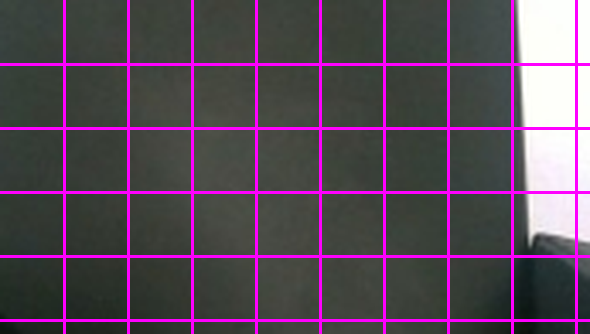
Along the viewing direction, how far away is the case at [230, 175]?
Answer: 0.08 m.
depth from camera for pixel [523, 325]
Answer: 0.09 m.
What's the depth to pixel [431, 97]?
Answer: 0.09 m.
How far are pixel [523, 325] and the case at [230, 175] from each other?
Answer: 0.04 m.
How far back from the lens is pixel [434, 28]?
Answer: 0.09 m.
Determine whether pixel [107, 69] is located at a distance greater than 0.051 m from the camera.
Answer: Yep.
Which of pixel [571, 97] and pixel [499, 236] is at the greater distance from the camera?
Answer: Pixel [571, 97].
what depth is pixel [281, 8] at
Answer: 0.09 m.
